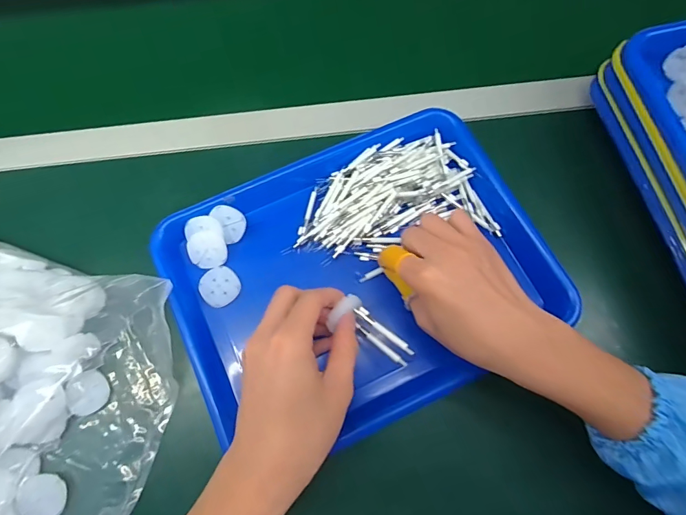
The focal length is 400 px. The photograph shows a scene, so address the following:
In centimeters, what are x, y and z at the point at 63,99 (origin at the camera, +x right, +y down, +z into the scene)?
(-48.9, -27.5, 65.8)

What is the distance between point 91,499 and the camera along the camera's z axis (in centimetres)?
31.7

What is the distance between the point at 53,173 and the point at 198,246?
0.194 metres

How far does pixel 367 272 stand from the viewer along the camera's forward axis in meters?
0.382

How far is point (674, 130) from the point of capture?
1.196 feet

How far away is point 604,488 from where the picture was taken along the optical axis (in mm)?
331

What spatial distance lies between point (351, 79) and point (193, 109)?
47.4 cm

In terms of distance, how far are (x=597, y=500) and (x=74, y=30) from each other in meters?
0.935

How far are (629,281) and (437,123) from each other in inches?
10.06

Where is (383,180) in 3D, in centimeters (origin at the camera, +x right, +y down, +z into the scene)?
(3.8, -7.3, 38.6)

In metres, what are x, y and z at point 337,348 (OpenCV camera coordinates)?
(-0.005, 0.067, 0.295)

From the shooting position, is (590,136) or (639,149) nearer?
(639,149)

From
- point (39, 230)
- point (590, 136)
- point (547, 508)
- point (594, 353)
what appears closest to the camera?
point (594, 353)

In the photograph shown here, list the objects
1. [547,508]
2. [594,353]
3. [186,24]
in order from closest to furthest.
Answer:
1. [594,353]
2. [547,508]
3. [186,24]

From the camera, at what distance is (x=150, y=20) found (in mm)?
702

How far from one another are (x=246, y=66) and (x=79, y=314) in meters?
0.660

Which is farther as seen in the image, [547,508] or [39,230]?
[39,230]

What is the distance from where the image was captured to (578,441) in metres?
0.337

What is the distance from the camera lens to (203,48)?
75.2cm

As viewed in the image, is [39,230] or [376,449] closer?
[376,449]

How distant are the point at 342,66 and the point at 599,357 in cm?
97.6

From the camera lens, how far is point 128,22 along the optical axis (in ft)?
2.267

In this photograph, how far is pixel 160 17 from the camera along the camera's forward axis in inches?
27.74
